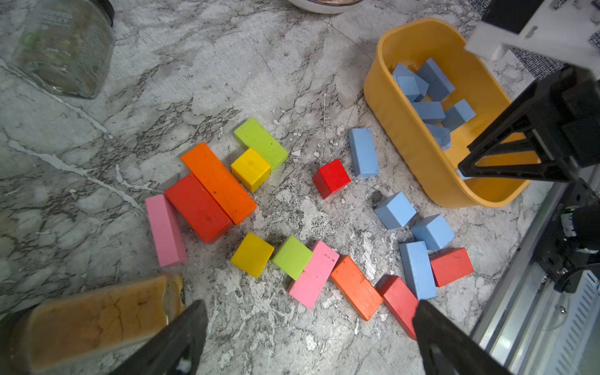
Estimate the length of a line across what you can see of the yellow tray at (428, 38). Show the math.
True size ≈ 17.1 cm
Opposite edges: (398, 150), (498, 84)
Apparent size = √((498 - 398)² + (150 - 84)²) = 120 px
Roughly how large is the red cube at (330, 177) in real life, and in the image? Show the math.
True size ≈ 3.6 cm
Opposite edges: (316, 186), (345, 170)
Apparent size = √((345 - 316)² + (186 - 170)²) = 33 px
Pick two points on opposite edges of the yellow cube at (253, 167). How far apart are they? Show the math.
True size ≈ 3.2 cm
Opposite edges: (240, 181), (263, 158)
Apparent size = √((263 - 240)² + (181 - 158)²) = 33 px
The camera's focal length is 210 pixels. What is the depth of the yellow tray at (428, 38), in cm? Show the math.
Distance from the camera = focal length × true size / apparent size = 210 × 17.1 / 120 = 29.9 cm
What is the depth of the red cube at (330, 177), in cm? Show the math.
Distance from the camera = focal length × true size / apparent size = 210 × 3.6 / 33 = 22.9 cm
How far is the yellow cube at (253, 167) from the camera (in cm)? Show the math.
Distance from the camera = focal length × true size / apparent size = 210 × 3.2 / 33 = 20.4 cm
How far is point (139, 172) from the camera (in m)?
0.213
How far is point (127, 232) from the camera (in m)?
0.198
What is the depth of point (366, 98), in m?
0.299
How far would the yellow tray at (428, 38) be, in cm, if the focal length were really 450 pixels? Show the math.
Distance from the camera = focal length × true size / apparent size = 450 × 17.1 / 120 = 64.1 cm
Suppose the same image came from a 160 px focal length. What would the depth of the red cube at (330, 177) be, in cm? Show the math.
Distance from the camera = focal length × true size / apparent size = 160 × 3.6 / 33 = 17.5 cm
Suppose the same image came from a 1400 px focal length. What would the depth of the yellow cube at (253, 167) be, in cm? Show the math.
Distance from the camera = focal length × true size / apparent size = 1400 × 3.2 / 33 = 135.8 cm
